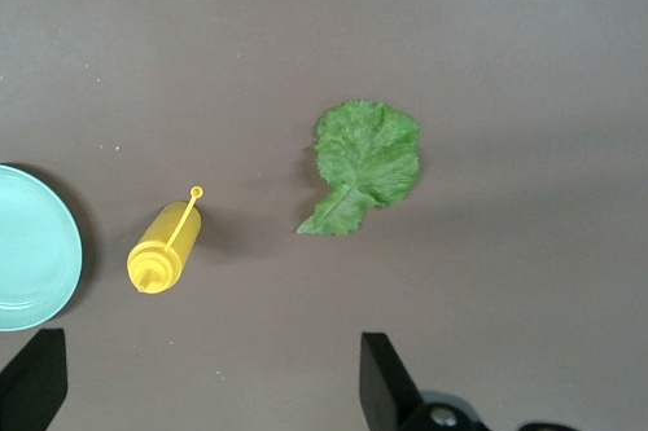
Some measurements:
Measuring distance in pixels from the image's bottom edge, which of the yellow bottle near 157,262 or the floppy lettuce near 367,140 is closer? the yellow bottle
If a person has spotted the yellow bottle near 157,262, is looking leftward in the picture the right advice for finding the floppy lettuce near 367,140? no
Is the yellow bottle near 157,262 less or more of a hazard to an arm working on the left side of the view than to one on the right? more
